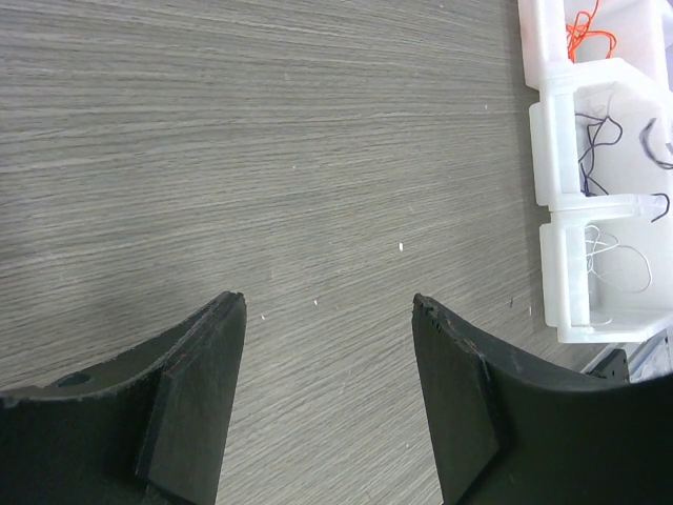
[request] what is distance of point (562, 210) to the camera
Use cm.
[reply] 37.0 cm
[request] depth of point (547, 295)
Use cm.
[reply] 39.8 cm
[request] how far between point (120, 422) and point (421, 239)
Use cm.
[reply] 25.7 cm
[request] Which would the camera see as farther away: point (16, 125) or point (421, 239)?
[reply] Point (421, 239)
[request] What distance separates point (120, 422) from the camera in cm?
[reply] 6.1 cm
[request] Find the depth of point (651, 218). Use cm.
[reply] 42.6 cm
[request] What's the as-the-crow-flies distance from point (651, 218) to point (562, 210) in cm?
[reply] 13.7 cm
